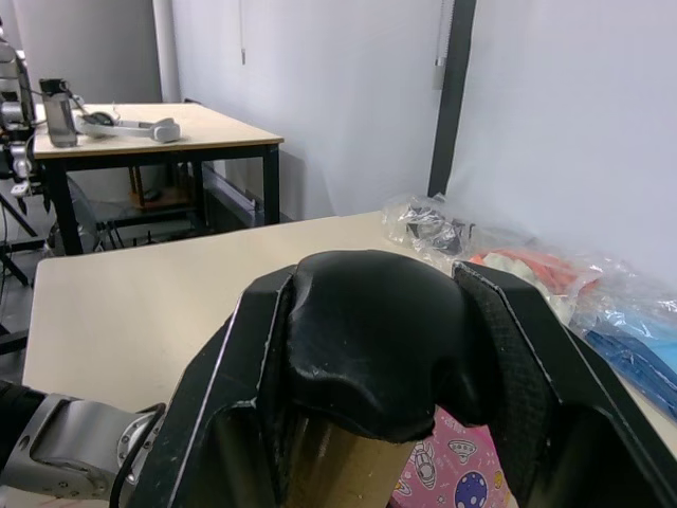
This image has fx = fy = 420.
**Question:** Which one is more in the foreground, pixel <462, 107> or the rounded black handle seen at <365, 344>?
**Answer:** The rounded black handle seen at <365, 344>.

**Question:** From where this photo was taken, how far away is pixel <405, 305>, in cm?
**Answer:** 7.4cm.

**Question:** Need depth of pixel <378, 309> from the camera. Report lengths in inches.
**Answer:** 2.8in.

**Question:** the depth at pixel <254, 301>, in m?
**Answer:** 0.073m.

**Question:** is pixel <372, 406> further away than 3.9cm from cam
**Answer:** Yes.

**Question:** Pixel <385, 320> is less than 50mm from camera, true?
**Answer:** No.

